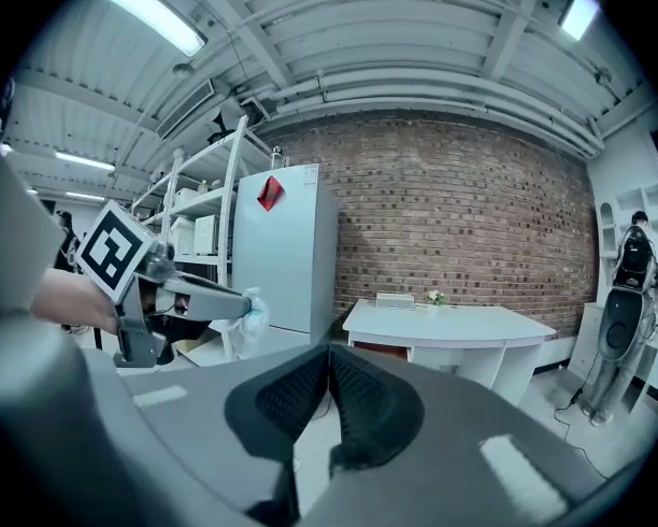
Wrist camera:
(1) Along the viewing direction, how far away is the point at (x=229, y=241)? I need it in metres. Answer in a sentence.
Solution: The range from the camera to the point at (x=229, y=241) is 0.945m.
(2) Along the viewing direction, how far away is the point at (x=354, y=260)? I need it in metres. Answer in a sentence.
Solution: The range from the camera to the point at (x=354, y=260) is 1.292m.
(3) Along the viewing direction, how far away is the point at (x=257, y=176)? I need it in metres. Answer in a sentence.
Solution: The range from the camera to the point at (x=257, y=176) is 0.818m.
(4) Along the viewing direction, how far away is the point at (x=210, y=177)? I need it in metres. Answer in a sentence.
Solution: The range from the camera to the point at (x=210, y=177) is 1.314m.
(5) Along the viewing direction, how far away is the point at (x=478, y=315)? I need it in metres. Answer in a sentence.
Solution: The range from the camera to the point at (x=478, y=315) is 0.789m.
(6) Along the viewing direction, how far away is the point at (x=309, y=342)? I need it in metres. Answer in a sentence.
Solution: The range from the camera to the point at (x=309, y=342) is 0.752m.
